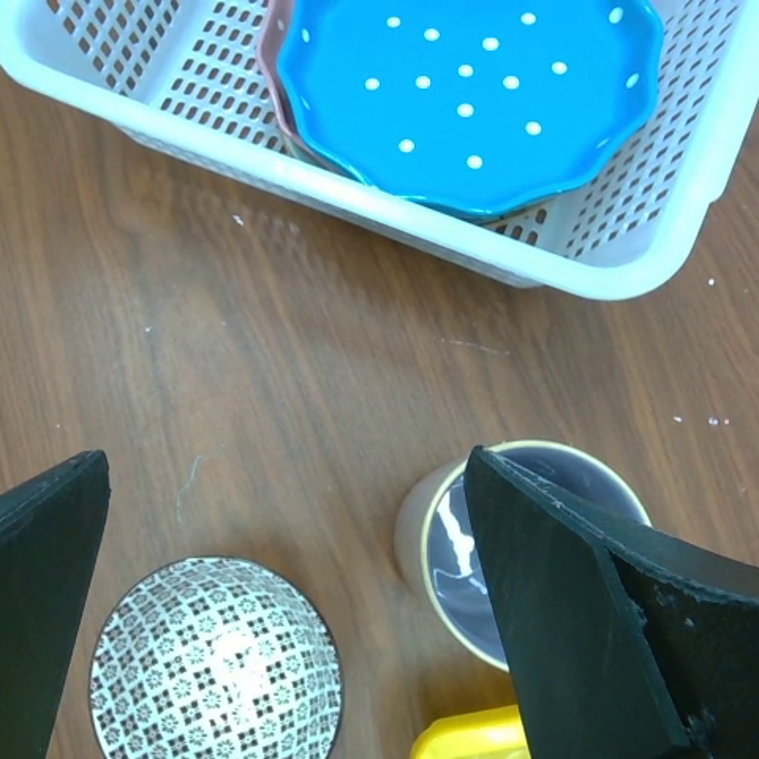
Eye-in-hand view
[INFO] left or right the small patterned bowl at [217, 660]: Left
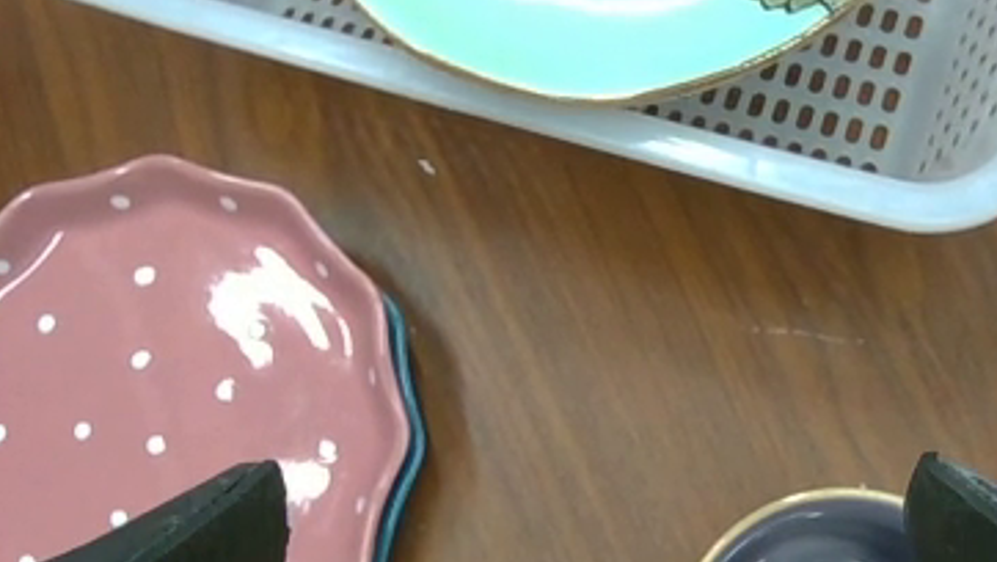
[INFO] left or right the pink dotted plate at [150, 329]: Left
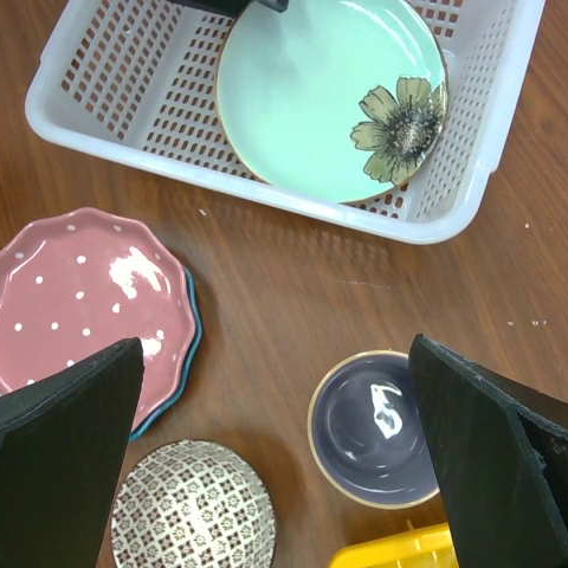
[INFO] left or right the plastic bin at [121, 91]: Left
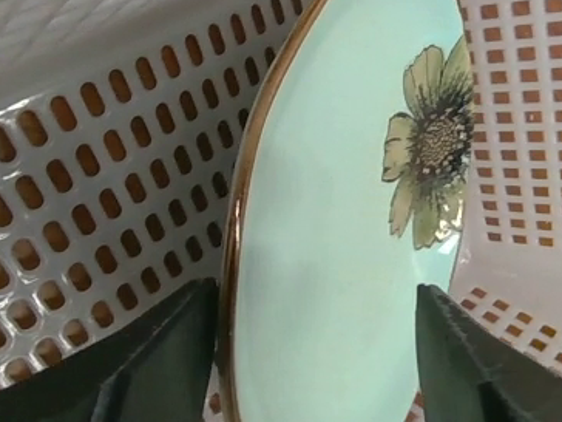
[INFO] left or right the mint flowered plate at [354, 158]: Right
